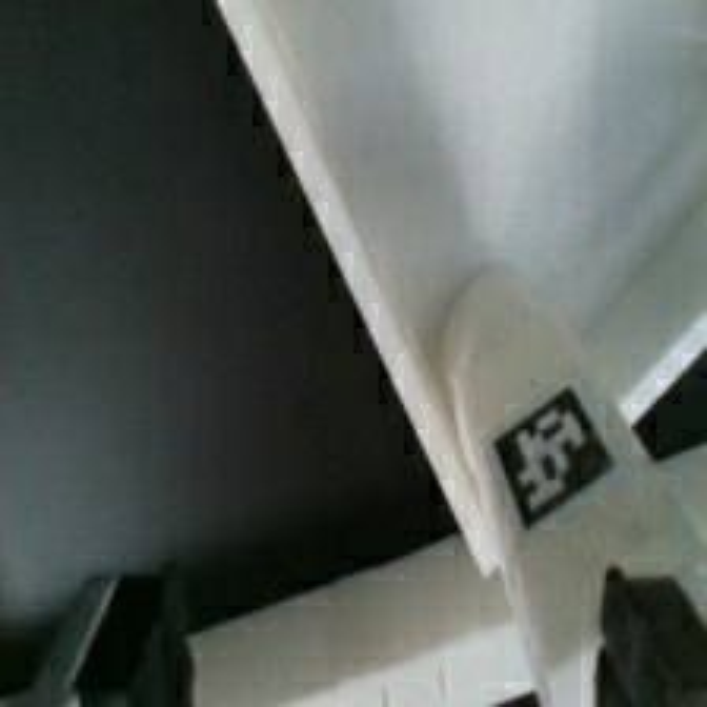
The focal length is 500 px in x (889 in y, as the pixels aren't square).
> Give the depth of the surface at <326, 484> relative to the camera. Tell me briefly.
Depth: 18.5 cm.
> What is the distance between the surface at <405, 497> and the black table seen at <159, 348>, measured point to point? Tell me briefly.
About 9.3 cm.
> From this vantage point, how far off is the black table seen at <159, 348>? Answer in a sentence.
The camera is 16.7 cm from the black table seen at <159, 348>.
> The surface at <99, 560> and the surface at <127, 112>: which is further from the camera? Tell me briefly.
Looks like the surface at <99, 560>.
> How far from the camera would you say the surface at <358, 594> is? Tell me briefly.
Depth: 19.1 cm.
